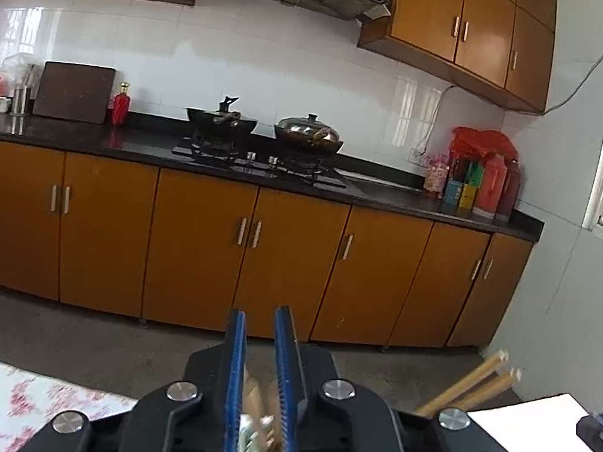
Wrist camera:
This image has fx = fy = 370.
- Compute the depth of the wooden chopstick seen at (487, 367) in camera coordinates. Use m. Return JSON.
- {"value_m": 0.212}
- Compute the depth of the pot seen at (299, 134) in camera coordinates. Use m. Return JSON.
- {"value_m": 1.497}
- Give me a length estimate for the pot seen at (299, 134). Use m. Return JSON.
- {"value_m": 0.278}
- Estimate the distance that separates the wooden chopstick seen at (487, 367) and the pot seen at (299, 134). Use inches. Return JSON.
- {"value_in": 54.0}
